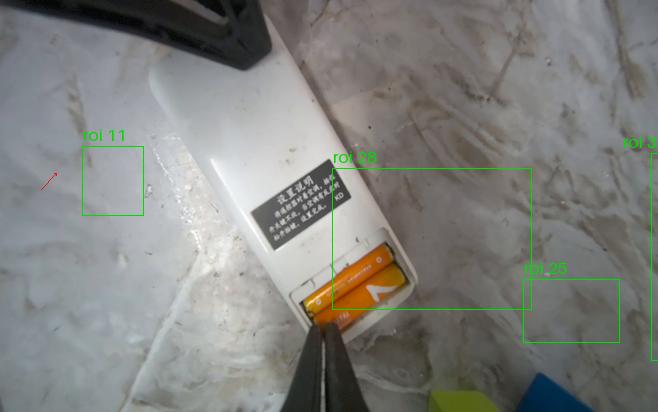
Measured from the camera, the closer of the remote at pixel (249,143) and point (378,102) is the remote at pixel (249,143).
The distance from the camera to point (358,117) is 110 mm.
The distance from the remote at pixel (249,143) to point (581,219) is 173 mm.
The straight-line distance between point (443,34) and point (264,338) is 162 mm.
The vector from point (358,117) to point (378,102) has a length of 12 mm.
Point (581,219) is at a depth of 124 mm.
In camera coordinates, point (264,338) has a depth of 110 mm.
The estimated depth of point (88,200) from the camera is 100 mm.
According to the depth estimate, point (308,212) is 91 mm from the camera.
